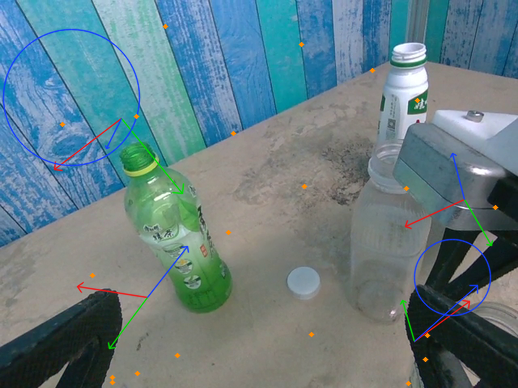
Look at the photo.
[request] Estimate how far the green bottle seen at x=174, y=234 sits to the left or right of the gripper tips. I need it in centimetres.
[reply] Left by 8.0 cm.
